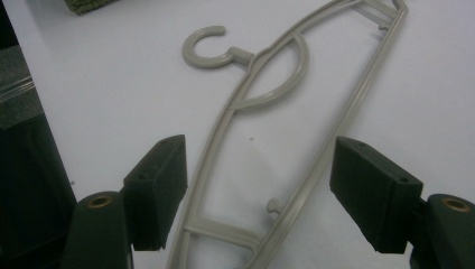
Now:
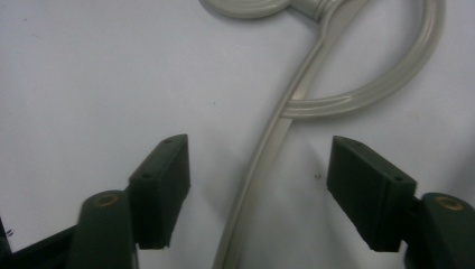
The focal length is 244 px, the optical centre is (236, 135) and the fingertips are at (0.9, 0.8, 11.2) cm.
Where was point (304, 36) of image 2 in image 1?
[241, 73]
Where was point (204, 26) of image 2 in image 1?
[186, 72]
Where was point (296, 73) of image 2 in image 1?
[236, 89]
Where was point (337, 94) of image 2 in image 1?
[262, 94]
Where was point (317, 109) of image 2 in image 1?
[251, 102]
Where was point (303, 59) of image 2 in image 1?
[240, 83]
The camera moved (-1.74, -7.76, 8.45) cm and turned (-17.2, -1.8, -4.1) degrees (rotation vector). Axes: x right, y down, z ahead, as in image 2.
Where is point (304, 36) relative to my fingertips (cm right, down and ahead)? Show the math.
Same point in image 1: (241, 73)
Lens distortion: small
Without the rotation = (241, 73) rotated by (17.2, 1.8, 4.1) degrees = (258, -13)
Disparity in y = -13 - 36 = -49 px
Pixels from centre = -13 - 135 = -148 px
Depth = (focal length * move down - pixels from centre * move ahead) / disparity = (244 * (-7.76) - (-148) * 8.45) / (-49) = (-1893.44 - (-1250.6)) / (-49) = -642.84 / (-49) = 13.1 cm
Right of the camera = (x - centre x) * depth / focal length = (304 - 236) * 13.1 / 244 = 3.7 cm
Down from the camera = (y - centre y) * depth / focal length = (36 - 135) * 13.1 / 244 = -5.3 cm
From the fingertips = (right, down, depth) - fingertips = (3.7, -5.3, 13.1) - (0.9, 0.8, 11.2) = (2.8, -6.1, 1.9) cm
Between the fingers? no
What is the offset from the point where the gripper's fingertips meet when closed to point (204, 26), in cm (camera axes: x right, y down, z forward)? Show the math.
Same point in image 1: (186, 72)
Lens distortion: small
Without the rotation = (186, 72) rotated by (17.2, 1.8, 4.1) degrees = (196, -19)
Disparity in y = -19 - 26 = -45 px
Pixels from centre = -19 - 135 = -154 px
Depth = (focal length * move down - pixels from centre * move ahead) / disparity = (244 * (-7.76) - (-154) * 8.45) / (-45) = (-1893.44 - (-1301.3)) / (-45) = -592.14 / (-45) = 13.2 cm
Right of the camera = (x - centre x) * depth / focal length = (204 - 236) * 13.2 / 244 = -1.7 cm
Down from the camera = (y - centre y) * depth / focal length = (26 - 135) * 13.2 / 244 = -5.9 cm
From the fingertips = (right, down, depth) - fingertips = (-1.7, -5.9, 13.2) - (0.9, 0.8, 11.2) = (-2.6, -6.7, 2.0) cm
Between the fingers? no
